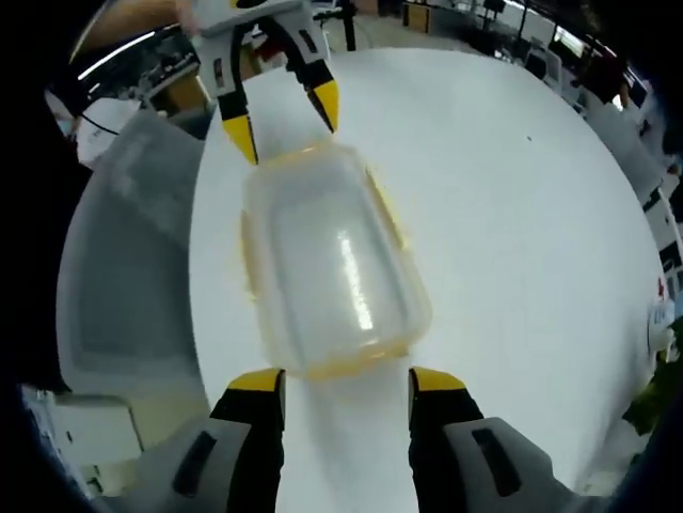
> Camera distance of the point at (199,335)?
approximately 21.3 centimetres
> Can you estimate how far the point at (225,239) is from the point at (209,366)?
approximately 15.1 centimetres
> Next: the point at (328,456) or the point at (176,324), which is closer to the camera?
the point at (328,456)
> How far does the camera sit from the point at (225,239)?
approximately 24.9 centimetres
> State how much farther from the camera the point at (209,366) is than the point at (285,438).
approximately 3.1 centimetres
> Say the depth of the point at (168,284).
approximately 23.3 centimetres
